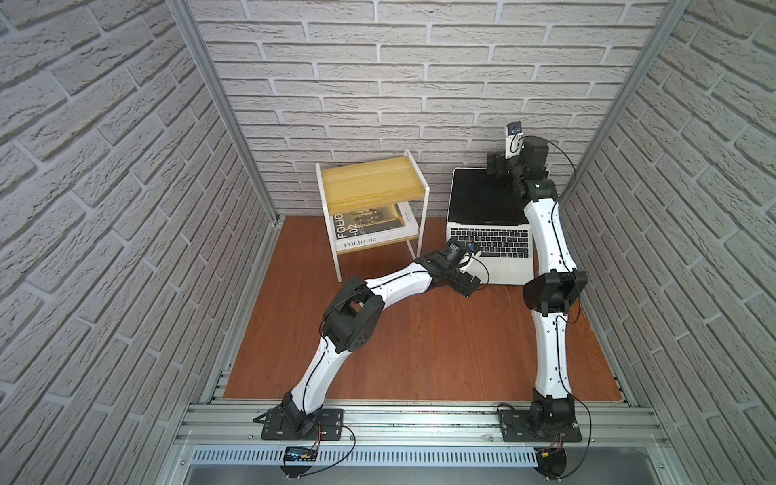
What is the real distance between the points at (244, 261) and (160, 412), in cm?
49.8
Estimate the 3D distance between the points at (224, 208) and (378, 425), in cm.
78.2
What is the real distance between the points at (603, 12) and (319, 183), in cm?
83.9
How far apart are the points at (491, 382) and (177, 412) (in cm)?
82.9
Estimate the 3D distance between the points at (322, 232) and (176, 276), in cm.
36.6
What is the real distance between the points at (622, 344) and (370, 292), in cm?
82.0
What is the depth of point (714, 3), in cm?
62.7
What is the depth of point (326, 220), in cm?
78.3
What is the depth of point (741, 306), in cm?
57.2
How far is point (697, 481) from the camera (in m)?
0.669
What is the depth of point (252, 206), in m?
1.109
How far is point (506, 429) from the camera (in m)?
0.747
